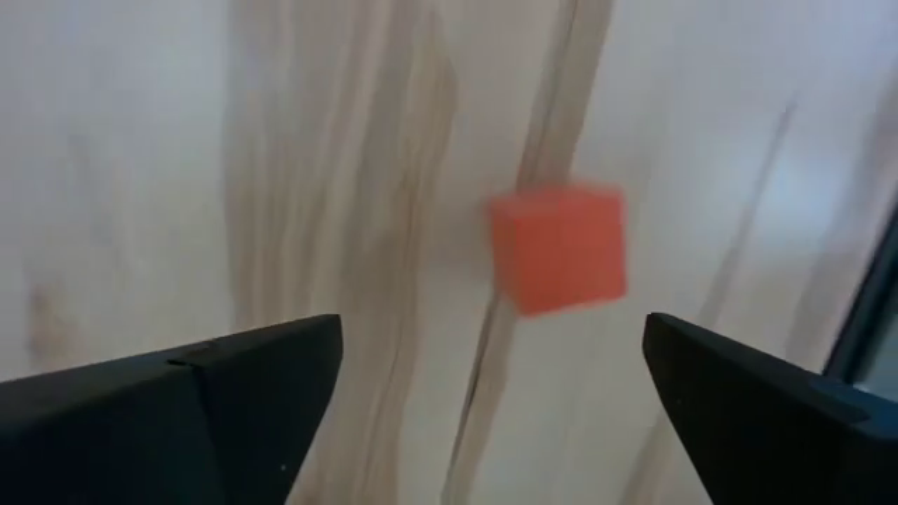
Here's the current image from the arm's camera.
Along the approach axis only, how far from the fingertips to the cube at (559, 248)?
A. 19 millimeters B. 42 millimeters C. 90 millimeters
B

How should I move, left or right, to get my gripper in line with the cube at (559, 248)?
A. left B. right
B

